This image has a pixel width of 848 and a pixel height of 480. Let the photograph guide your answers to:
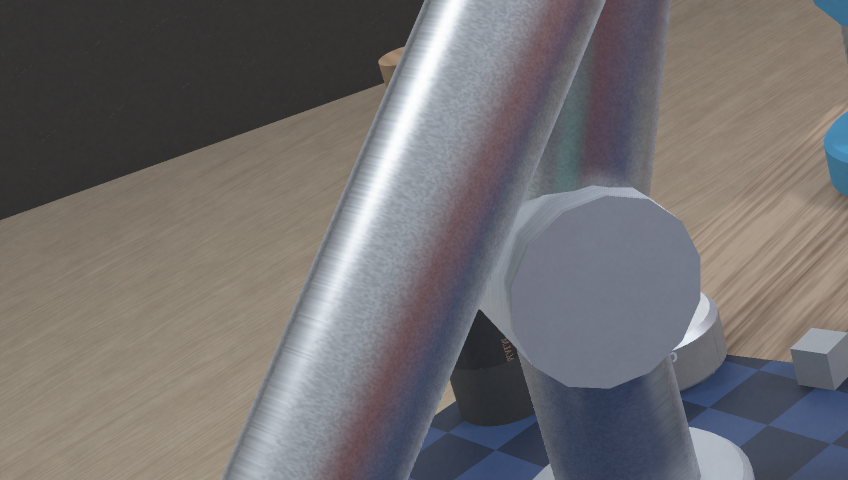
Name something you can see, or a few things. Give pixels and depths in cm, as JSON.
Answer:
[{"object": "cube", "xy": [821, 358], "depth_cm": 106.5}]

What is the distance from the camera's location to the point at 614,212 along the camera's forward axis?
862 mm

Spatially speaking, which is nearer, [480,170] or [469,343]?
[480,170]

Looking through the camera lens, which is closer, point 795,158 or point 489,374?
point 489,374

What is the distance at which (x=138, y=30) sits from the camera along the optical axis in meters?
4.605

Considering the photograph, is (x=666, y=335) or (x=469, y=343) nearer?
(x=666, y=335)

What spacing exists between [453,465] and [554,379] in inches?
8.42

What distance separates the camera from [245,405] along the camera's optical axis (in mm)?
3397

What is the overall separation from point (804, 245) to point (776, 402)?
0.194 meters

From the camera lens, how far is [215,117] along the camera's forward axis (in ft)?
15.506

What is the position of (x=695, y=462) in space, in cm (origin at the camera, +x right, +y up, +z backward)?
(13.7, -11.3, -95.9)

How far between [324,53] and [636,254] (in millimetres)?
3914

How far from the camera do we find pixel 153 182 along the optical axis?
181.59 inches

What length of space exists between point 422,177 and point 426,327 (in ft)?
0.204

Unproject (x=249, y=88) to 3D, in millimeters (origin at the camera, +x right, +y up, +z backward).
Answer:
(-435, 377, -4724)

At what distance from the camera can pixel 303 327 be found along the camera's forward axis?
792 mm

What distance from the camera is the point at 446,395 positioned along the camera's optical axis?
3222 mm

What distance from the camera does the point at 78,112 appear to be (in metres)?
4.635
